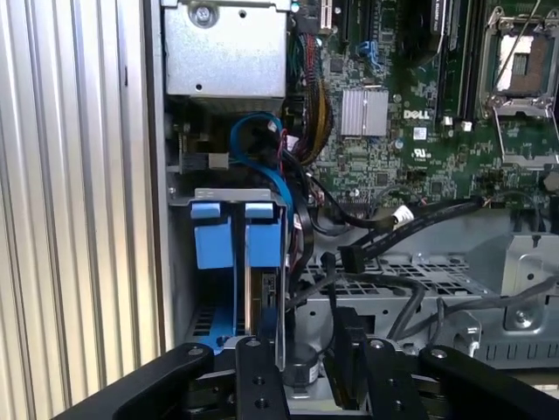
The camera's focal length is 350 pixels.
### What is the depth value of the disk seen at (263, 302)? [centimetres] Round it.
22

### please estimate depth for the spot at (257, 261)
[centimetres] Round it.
21

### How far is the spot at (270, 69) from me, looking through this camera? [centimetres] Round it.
18

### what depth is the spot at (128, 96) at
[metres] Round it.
0.34

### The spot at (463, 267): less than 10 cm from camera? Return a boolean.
false

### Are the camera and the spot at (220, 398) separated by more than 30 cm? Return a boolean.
false

